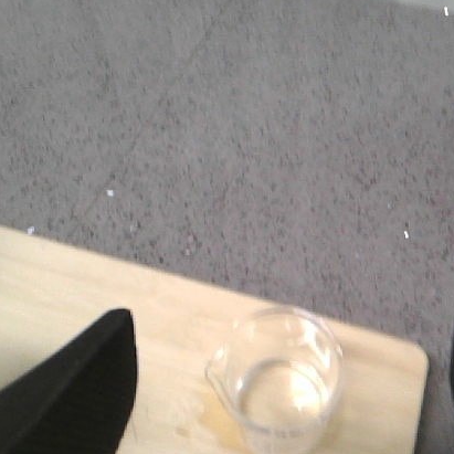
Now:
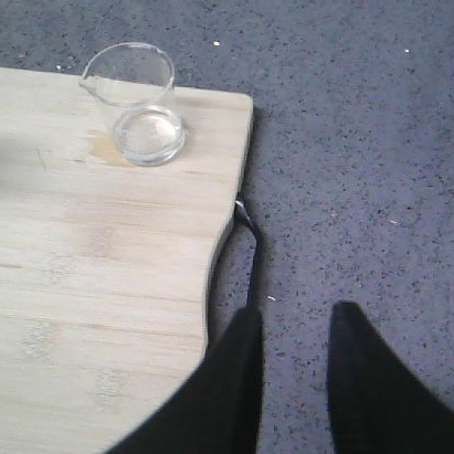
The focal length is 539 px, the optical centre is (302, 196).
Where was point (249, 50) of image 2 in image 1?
[415, 255]
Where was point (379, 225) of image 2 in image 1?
out of view
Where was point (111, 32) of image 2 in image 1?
[243, 206]
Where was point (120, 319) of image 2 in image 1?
out of view
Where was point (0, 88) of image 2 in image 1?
[100, 290]
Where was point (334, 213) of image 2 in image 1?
out of view
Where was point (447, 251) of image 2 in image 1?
out of view
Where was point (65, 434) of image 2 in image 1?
out of view
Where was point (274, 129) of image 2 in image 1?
[450, 398]
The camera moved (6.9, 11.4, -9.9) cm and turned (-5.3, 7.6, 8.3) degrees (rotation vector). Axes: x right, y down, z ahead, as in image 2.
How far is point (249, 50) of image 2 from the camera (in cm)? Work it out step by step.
Same point in image 1: (415, 255)
Lens distortion: small
Corrected for the turn = (415, 255) rotated by (5.3, -7.6, -8.3) degrees = (345, 193)
Shift in y = 193 - 50 = 143 px
Pixels from centre = 193 - 196 = -3 px
Depth = (focal length * move down - pixels from centre * move ahead) / shift = (539 * 11.4 - (-3) * (-9.9)) / 143 = (6144.6 - 29.7) / 143 = 6114.9 / 143 = 42.8 cm
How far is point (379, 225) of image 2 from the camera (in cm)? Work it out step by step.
Same point in image 1: out of view, so can't triangulate
Depth: about 34.7 cm
